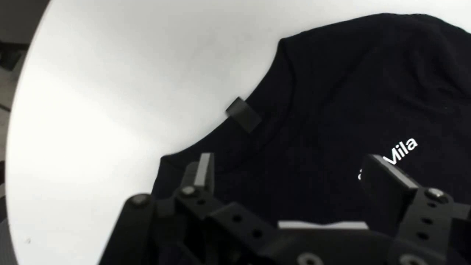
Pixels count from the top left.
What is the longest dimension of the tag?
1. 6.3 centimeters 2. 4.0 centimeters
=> 2
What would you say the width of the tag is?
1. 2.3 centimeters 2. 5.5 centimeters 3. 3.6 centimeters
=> 1
